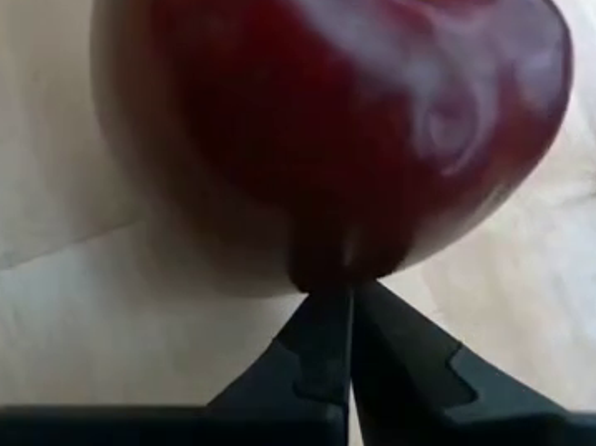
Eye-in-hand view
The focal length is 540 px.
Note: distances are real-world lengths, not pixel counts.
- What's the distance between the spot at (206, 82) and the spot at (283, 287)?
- I get 43 millimetres.
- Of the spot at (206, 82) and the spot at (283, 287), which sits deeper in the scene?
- The spot at (283, 287) is the more distant one.
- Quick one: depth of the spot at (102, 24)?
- Close to 76 millimetres.
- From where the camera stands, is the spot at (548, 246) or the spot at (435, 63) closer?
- It's the spot at (435, 63).
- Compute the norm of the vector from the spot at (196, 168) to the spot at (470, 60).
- I get 38 millimetres.
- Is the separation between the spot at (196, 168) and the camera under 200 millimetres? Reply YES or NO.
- YES
